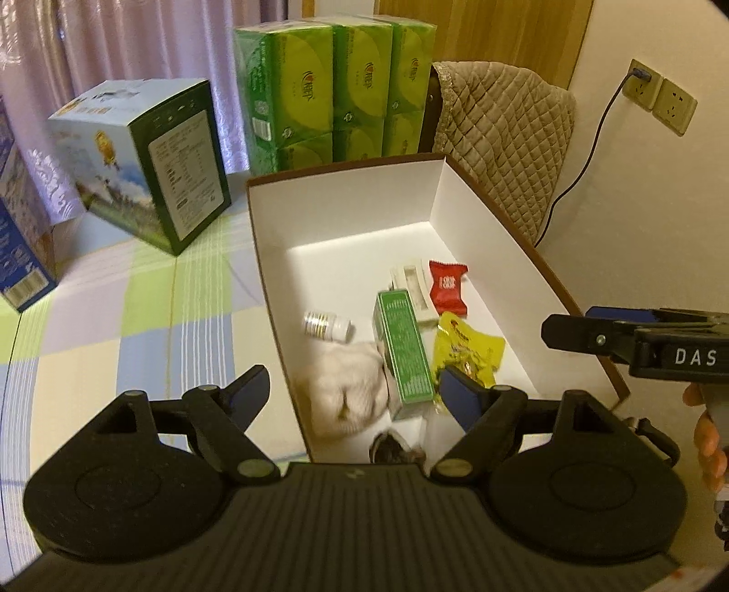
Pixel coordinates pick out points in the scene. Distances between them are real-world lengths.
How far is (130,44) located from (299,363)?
1.28 m

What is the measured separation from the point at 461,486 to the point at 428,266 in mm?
384

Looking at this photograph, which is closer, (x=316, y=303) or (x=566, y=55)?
(x=316, y=303)

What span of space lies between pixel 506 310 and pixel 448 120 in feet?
1.14

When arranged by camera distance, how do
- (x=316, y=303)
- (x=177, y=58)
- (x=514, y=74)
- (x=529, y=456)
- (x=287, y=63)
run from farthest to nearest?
1. (x=177, y=58)
2. (x=514, y=74)
3. (x=316, y=303)
4. (x=287, y=63)
5. (x=529, y=456)

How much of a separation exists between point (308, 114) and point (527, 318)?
32.2cm

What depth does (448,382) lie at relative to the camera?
127 millimetres

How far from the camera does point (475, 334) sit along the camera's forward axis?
14.45 inches

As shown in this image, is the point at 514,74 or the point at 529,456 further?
the point at 514,74

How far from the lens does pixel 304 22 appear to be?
0.28 metres

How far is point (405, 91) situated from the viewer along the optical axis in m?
0.40

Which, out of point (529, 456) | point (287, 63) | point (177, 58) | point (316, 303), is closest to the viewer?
point (529, 456)

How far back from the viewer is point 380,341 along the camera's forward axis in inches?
12.82

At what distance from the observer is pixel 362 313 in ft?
1.25

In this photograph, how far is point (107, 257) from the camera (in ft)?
1.32

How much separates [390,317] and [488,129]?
1.524 ft

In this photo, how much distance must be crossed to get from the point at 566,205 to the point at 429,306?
0.65 meters

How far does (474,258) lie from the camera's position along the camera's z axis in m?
0.40

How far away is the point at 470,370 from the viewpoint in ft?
1.06

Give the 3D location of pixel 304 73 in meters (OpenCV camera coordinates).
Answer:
(-0.056, -0.227, 0.300)

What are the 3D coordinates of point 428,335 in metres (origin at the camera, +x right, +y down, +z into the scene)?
(0.076, 0.049, 0.366)

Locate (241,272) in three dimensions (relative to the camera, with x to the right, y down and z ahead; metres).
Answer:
(-0.146, -0.023, 0.406)

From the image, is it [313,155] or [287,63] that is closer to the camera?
[287,63]
